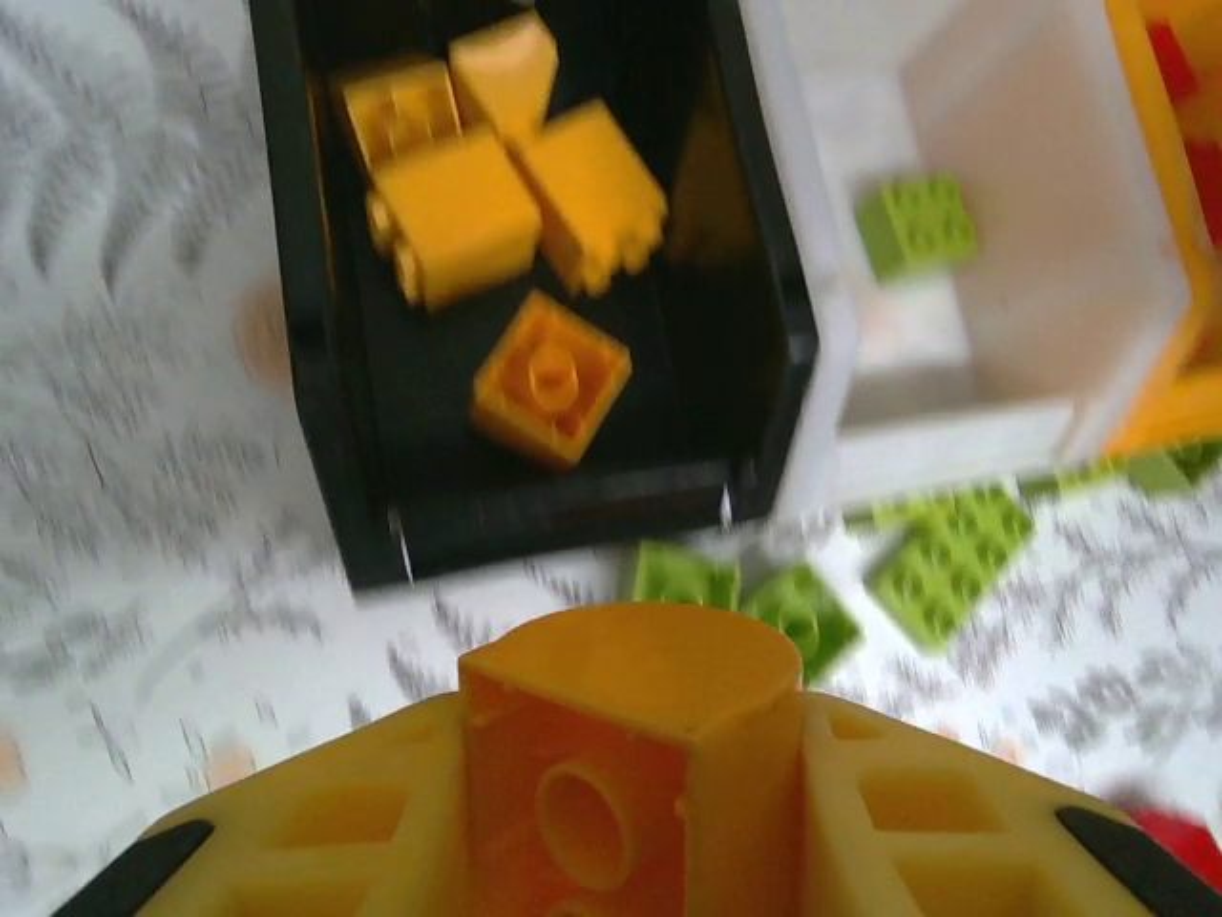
[request] Scanning the photo from the right edge inward, does the green brick at pixel (913, 224) show up later than the orange-yellow lego at pixel (554, 377)?
[reply] No
[request] Going straight to the orange-yellow lego at pixel (554, 377) from the green brick at pixel (913, 224), does the wrist move toward the image's right or left side?
[reply] Left
[request] If y coordinates were measured upward from the bottom edge of the photo, which of the orange-yellow lego at pixel (554, 377) or the yellow brick at pixel (451, 209) would have the larger y?
[reply] The yellow brick
[request] If the two vertical halves of the frame changed places, would the part of the black bin at pixel (426, 472) be found to the right of the centre line?
[reply] Yes
